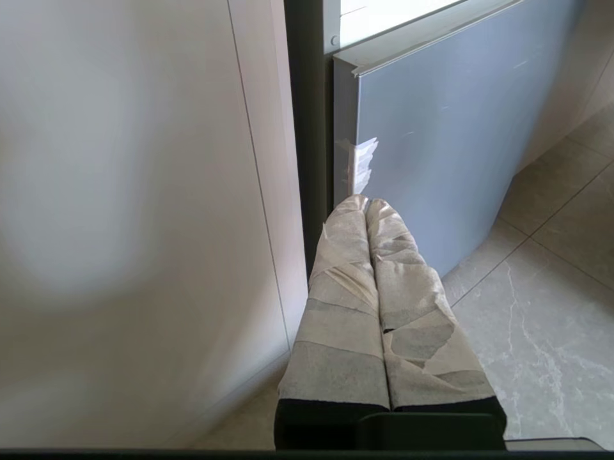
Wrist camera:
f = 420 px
**I'd like the distance from the camera to the floor at column 591, row 306. Measure in centimeters.**
117.5

**what is distance of the surface at column 174, row 390 to the camera
Measure in centimeters.**
78.3

**Determine the distance from the surface at column 526, row 328 to the surface at column 290, row 168. Measure in centimeters.**
88.9

